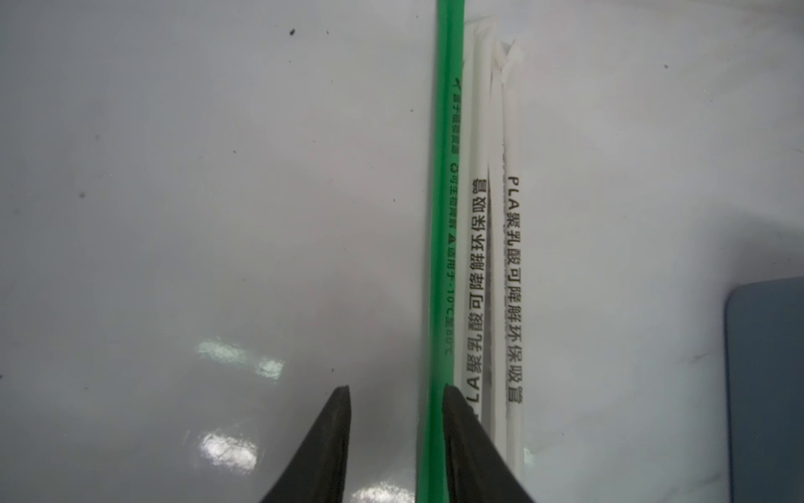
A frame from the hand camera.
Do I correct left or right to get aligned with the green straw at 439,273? right
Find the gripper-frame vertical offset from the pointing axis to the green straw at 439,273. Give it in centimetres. up: 2.6 cm
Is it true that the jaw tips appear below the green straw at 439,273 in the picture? yes
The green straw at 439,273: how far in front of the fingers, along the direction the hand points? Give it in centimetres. 3.7 cm
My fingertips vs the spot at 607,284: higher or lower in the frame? lower
